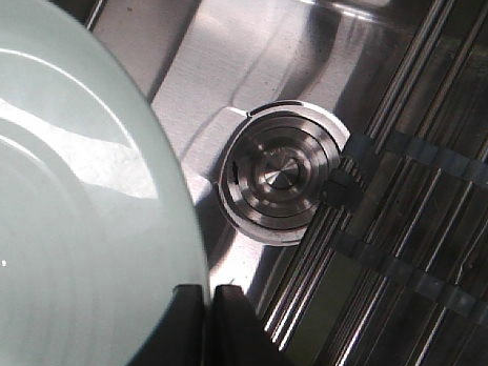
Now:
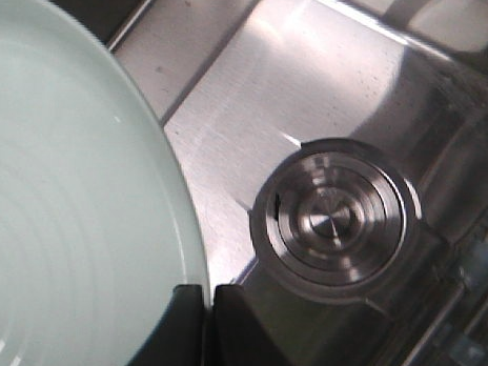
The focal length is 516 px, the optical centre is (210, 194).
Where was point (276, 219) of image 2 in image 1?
[236, 183]
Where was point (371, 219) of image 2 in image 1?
[316, 165]
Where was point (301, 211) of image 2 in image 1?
[256, 172]
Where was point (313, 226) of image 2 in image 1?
[270, 182]
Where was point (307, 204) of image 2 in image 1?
[261, 165]
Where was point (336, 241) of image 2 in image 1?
[292, 190]
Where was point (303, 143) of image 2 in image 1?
[248, 113]
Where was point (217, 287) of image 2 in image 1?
on the gripper
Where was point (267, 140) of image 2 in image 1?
[218, 116]
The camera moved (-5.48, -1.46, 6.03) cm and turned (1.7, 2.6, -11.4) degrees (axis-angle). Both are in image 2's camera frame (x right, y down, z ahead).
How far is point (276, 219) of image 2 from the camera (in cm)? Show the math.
Match in image 1: (236, 183)
Lens distortion: small
Corrected for the turn = (236, 183) rotated by (-1.7, -2.6, 11.4) degrees = (213, 201)
Shift in x = 213 - 276 = -63 px
Pixels from centre = 213 - 210 = 3 px
Depth = (focal length * move right - pixels from centre * move ahead) / shift = (516 * (-5.48) - 3 * 6.03) / (-63) = (-2827.68 - 18.09) / (-63) = -2845.77 / (-63) = 45.2 cm
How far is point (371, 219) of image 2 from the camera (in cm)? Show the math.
Match in image 1: (316, 165)
Lens distortion: small
Corrected for the turn = (316, 165) rotated by (-1.7, -2.6, 11.4) degrees = (294, 199)
Shift in x = 294 - 371 = -77 px
Pixels from centre = 294 - 210 = 84 px
Depth = (focal length * move right - pixels from centre * move ahead) / shift = (516 * (-5.48) - 84 * 6.03) / (-77) = (-2827.68 - 506.52) / (-77) = -3334.2 / (-77) = 43.3 cm
